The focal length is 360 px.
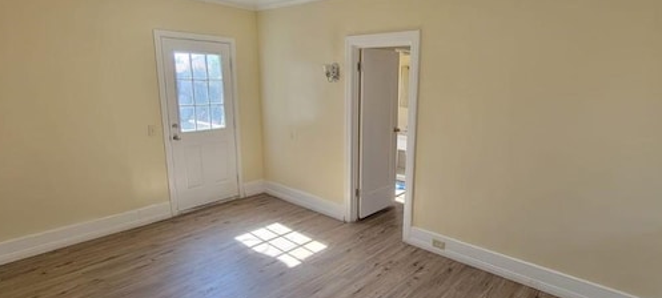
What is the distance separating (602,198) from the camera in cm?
230

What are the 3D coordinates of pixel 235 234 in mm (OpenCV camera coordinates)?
(-976, 892, 3840)

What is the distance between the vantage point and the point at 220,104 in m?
4.61

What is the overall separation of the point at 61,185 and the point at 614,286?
4.71m

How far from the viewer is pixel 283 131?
476cm

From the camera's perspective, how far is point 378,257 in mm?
3301

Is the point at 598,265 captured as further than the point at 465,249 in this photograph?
No

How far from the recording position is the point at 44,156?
350 cm

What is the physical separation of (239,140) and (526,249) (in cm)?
360

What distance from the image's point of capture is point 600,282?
7.85ft

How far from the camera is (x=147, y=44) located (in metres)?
3.91

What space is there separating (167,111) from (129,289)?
1962 mm

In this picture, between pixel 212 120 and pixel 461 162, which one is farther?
pixel 212 120

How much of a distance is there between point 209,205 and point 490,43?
12.3ft

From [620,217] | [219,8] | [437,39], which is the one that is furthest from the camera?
[219,8]

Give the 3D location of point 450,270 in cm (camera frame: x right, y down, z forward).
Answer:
(104, 105, 301)

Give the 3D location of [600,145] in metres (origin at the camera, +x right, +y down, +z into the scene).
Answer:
(1.83, -0.02, 2.26)

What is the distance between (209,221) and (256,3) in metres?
2.67

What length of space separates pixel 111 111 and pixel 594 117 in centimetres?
425

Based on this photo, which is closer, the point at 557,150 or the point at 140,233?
the point at 557,150

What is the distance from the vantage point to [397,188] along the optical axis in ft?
17.5

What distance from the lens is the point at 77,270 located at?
10.6 feet

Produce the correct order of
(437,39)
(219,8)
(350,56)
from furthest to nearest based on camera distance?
(219,8) > (350,56) > (437,39)
